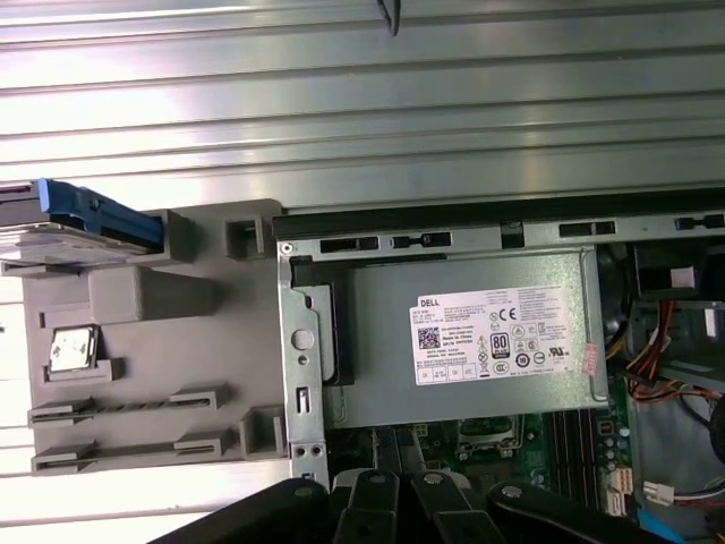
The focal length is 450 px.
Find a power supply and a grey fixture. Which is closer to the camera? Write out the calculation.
Power supply: at (476, 330), depth: about 21.6 cm
Grey fixture: at (159, 373), depth: about 36.4 cm
Depths: 21.6 < 36.4
Closer: power supply
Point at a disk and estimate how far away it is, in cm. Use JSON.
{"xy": [56, 240], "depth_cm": 25.5}
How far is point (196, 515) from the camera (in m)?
0.368
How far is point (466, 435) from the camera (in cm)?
34.7
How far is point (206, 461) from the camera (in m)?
0.368
